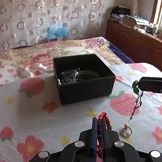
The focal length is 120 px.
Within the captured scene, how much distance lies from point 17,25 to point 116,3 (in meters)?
1.877

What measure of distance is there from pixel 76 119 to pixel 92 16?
6.987ft

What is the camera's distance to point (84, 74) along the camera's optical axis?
12.48 inches

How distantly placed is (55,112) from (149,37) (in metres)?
1.554

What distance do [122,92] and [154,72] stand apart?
0.223 metres

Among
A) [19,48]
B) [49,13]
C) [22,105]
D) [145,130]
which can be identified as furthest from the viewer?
[49,13]

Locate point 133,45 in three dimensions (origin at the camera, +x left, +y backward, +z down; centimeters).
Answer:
(-78.8, -158.2, -55.8)

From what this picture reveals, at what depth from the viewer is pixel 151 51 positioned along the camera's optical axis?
50.83 inches

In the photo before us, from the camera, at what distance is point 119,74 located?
363 mm

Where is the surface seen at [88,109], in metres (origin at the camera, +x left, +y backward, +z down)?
(-0.015, -0.243, 0.061)

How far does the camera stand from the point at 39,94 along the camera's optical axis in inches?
10.90

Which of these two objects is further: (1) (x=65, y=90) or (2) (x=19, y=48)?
(2) (x=19, y=48)

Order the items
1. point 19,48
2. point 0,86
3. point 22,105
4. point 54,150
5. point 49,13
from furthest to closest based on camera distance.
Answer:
point 49,13, point 19,48, point 0,86, point 22,105, point 54,150

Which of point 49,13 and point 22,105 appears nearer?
point 22,105

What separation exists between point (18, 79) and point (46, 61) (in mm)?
321

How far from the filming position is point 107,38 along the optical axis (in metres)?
2.225

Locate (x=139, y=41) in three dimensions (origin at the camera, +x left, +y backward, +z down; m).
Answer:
(-0.821, -1.463, -0.599)

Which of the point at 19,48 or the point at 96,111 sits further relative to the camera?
the point at 19,48

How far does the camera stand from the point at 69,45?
1304mm

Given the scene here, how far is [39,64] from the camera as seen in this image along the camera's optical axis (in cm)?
86.0

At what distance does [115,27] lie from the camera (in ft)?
6.227

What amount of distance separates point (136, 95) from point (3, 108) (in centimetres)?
34.9

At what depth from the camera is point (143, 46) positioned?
1397 mm
